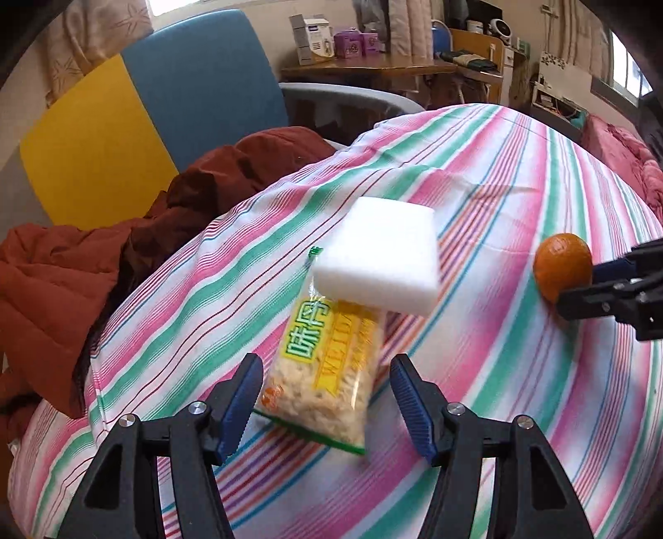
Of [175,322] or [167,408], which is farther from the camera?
[175,322]

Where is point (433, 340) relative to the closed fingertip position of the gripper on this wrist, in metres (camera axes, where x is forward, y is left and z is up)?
(0.004, -0.061, 0.006)

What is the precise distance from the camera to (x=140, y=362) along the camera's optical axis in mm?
148

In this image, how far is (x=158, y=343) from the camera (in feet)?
0.51

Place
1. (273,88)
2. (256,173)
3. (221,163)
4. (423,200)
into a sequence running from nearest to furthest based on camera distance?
1. (423,200)
2. (221,163)
3. (256,173)
4. (273,88)

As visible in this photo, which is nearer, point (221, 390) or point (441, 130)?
point (221, 390)

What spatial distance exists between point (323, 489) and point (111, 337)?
8.23 inches

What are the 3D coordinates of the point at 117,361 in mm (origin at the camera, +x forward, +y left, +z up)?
(150, 169, -58)

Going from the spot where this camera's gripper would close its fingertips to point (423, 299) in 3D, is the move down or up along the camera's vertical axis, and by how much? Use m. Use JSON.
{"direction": "up", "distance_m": 0.031}

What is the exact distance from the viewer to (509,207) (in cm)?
18.2

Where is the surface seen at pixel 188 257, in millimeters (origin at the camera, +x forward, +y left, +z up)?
(197, 119, 28)

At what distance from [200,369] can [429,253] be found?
0.484 feet

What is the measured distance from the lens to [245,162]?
0.25 m

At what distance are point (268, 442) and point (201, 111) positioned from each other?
72.0 cm

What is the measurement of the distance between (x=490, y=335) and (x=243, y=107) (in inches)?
29.53

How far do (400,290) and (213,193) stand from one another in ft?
0.70

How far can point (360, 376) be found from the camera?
0.377 feet

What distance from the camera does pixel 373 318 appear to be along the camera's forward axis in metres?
0.13

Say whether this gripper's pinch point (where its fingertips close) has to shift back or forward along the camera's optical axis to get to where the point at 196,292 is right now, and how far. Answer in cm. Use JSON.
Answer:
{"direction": "forward", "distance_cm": 4.1}

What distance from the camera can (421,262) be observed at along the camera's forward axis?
0.11 m

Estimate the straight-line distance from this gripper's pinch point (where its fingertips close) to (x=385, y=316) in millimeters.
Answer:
38

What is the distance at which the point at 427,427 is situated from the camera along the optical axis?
0.07 meters

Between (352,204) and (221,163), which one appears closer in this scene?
(352,204)

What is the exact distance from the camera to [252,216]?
21.1 cm

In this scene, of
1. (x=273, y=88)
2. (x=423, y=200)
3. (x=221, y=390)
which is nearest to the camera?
(x=221, y=390)

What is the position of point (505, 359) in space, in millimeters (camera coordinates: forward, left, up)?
(119, -106, -41)

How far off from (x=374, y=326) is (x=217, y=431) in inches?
3.43
